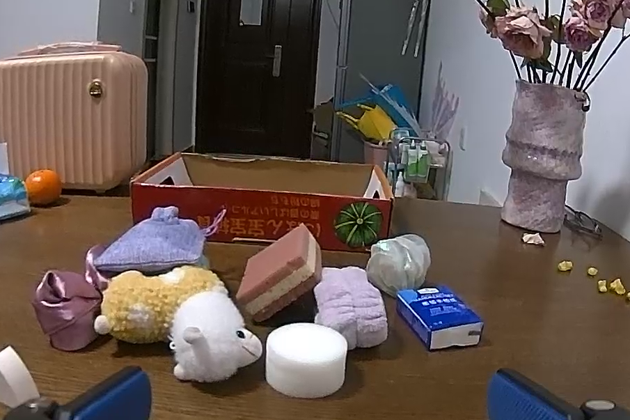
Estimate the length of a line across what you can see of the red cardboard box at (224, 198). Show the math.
Actual size ≈ 32.0 cm
Edge pixels: (131, 192), (391, 210)
Size in the image = √((391 - 131)² + (210 - 192)²) = 261 px
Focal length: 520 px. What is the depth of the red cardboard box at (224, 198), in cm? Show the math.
Distance from the camera = focal length · actual size / size in the image = 520 · 32.0 / 261 = 63.8 cm
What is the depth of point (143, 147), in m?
0.877
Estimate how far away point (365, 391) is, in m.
0.367
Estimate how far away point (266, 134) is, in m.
5.037
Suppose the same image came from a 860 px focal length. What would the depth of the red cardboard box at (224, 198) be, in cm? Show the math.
Distance from the camera = focal length · actual size / size in the image = 860 · 32.0 / 261 = 105.4 cm
